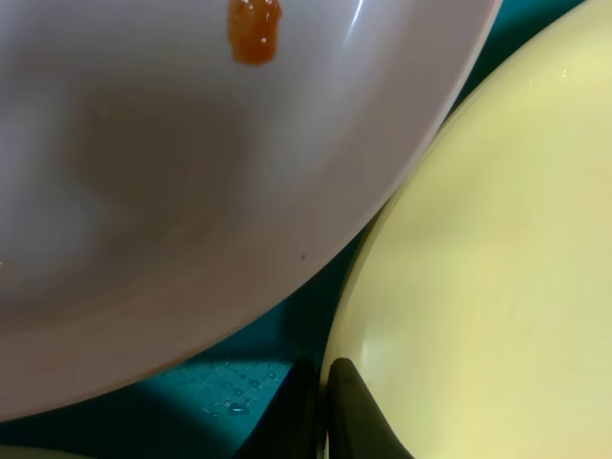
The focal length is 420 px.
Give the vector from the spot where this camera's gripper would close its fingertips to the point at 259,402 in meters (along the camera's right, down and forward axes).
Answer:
(-0.015, 0.010, 0.010)

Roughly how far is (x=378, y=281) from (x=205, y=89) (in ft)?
0.180

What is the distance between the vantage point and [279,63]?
76 mm

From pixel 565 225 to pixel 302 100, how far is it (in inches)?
2.95

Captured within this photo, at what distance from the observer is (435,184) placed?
0.299ft

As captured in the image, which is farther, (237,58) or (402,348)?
(402,348)

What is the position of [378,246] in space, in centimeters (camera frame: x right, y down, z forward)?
(1.6, 0.4, 9.3)

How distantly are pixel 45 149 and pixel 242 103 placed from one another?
0.118 feet

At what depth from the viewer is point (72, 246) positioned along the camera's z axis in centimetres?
8.0

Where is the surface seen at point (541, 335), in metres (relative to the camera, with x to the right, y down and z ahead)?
(0.065, 0.029, 0.111)

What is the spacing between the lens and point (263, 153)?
80 millimetres

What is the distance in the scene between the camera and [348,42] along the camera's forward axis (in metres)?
0.076

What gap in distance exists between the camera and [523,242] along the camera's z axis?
0.101 m

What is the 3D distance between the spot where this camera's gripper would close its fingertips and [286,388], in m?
0.020

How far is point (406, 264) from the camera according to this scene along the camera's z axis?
0.314ft

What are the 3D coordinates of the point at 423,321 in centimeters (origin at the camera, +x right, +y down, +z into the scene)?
(2.9, 2.3, 10.1)

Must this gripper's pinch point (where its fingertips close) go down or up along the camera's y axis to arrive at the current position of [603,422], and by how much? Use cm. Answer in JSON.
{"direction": "down", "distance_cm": 2.8}

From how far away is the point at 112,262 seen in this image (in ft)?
0.269

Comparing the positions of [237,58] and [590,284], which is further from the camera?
[590,284]

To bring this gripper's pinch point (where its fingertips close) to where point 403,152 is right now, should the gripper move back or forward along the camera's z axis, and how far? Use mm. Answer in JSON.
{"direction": "back", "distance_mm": 26}

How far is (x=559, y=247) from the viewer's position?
0.341 ft

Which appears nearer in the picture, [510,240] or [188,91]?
[188,91]

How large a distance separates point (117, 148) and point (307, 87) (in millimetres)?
37

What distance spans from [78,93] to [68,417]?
2.77 inches
